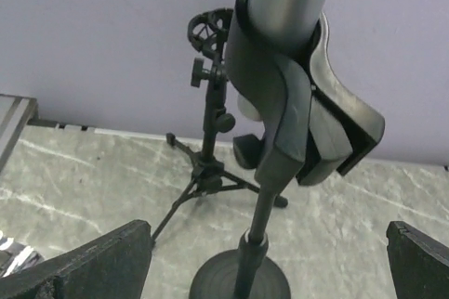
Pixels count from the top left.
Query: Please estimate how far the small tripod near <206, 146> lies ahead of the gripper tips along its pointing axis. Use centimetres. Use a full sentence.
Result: In the gripper's forward direction, the gap from the tips to the small tripod near <206, 146> measures 24.3 cm.
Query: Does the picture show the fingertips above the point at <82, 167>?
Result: No.
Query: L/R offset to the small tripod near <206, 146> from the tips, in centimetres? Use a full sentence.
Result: Laterally, the small tripod near <206, 146> lies away from the gripper tips by 8.1 cm left.
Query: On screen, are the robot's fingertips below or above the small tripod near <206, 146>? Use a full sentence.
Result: The robot's fingertips appear below the small tripod near <206, 146> in the photo.
